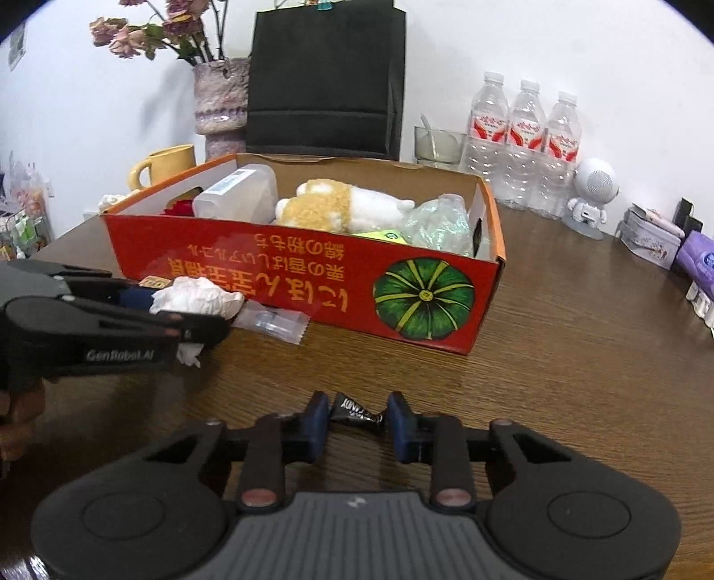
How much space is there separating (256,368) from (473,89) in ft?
1.818

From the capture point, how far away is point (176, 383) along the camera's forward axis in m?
0.181

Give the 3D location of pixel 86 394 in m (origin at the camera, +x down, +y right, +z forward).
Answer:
(0.049, -0.182, 0.164)

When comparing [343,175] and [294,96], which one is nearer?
[343,175]

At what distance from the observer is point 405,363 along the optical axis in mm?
205

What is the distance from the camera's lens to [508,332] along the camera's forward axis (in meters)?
0.234

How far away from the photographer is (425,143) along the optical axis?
0.485m

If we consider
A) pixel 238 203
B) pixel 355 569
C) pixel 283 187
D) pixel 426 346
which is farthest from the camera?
pixel 283 187

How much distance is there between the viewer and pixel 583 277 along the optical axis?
32.2cm

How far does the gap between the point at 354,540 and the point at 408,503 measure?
0.045ft

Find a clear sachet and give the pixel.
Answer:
[275, 321]

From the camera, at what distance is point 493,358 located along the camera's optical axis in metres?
0.211

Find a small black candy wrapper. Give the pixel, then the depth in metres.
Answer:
(355,413), 0.157 metres

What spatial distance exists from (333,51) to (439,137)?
0.741 ft

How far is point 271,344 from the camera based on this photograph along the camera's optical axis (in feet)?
0.698

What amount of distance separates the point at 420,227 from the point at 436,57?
0.410 meters

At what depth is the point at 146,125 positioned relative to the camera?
0.660 metres

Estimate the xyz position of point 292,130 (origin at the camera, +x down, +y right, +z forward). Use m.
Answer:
(-0.315, -0.107, 0.474)

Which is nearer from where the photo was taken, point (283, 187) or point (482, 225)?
point (482, 225)
